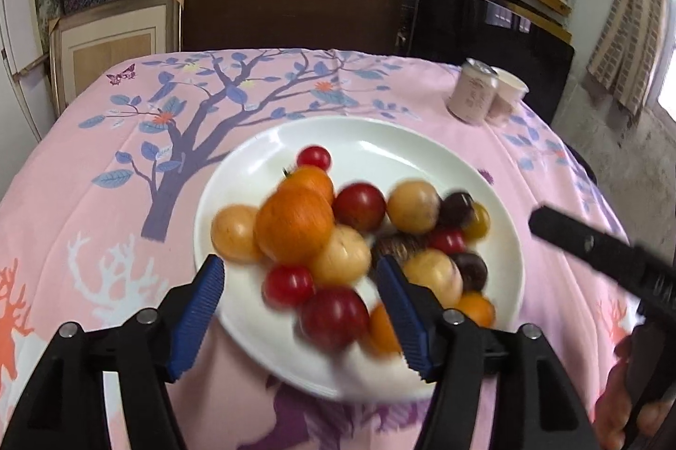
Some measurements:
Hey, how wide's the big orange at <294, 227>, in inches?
1.8 in.
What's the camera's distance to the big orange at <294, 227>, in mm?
150 mm.
